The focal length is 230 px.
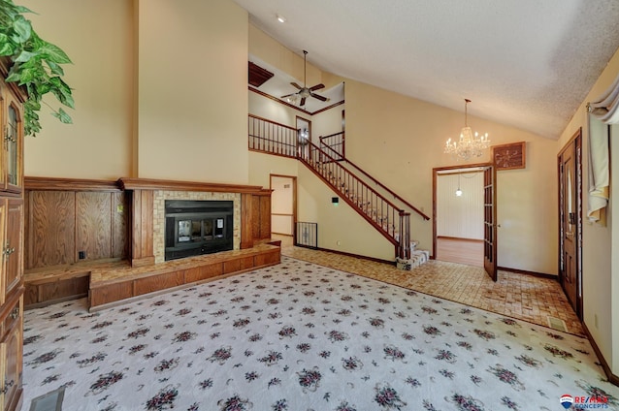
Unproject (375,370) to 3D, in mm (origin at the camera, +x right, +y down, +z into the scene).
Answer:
(567, 1413, 1923)

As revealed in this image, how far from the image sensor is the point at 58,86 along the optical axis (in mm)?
1409

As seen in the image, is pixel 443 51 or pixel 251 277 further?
pixel 251 277

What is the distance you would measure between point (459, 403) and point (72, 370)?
3.11 m

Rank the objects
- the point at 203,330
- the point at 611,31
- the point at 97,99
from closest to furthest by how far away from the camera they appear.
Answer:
1. the point at 611,31
2. the point at 203,330
3. the point at 97,99

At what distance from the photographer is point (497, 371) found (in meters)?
1.91

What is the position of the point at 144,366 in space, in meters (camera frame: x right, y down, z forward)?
(-1.45, 1.41, 1.97)

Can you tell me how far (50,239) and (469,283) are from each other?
6956 millimetres

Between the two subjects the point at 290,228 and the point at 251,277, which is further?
the point at 290,228

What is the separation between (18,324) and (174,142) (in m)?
3.43

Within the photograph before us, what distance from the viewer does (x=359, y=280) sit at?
414cm

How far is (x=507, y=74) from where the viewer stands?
7.94ft

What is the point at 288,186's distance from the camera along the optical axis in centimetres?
888

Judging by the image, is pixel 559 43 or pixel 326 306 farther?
pixel 326 306

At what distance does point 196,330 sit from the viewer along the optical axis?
2.54 m

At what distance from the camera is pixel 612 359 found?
70.4 inches

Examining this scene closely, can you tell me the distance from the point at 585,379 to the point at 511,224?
3.56 m

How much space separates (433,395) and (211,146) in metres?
4.99

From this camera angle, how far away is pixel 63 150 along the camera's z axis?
3710 mm

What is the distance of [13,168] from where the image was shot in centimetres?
145

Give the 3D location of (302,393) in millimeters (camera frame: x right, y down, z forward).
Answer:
(-56, 1417, 1698)

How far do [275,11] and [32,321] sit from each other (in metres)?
6.21

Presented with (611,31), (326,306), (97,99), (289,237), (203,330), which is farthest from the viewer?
(289,237)
